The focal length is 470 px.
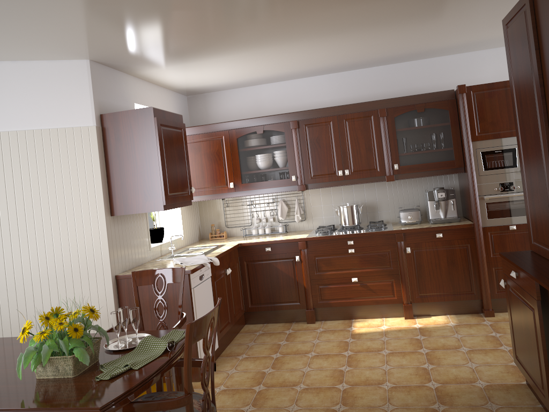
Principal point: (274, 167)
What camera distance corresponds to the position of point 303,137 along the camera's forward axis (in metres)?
4.65

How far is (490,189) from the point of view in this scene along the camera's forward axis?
4187 mm

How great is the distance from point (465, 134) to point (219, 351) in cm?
280

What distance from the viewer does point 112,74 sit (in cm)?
387

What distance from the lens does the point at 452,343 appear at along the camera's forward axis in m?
3.62

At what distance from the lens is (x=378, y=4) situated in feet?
10.1

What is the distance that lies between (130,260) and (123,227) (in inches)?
11.1

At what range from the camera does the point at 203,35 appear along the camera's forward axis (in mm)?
3286

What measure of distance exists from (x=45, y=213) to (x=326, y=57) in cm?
266

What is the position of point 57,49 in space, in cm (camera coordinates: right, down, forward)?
(-149, -81, 324)

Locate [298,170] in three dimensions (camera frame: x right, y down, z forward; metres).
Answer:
(0.24, 0.02, 4.63)

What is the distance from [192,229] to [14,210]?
2041mm

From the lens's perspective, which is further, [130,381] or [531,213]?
[531,213]

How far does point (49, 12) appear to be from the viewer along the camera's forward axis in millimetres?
2599

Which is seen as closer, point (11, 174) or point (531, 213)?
point (531, 213)

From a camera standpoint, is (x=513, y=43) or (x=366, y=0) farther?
(x=366, y=0)

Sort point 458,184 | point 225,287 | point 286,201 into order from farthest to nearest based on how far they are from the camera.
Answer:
point 286,201 > point 458,184 > point 225,287

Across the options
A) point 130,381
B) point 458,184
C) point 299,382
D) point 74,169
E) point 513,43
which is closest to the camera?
point 130,381

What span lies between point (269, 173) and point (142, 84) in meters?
1.47

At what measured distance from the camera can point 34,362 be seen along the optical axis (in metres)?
1.73

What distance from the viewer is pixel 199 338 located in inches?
66.6

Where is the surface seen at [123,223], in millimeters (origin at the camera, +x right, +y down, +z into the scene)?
(-1200, 438, 3754)

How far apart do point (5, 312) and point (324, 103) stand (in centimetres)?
343
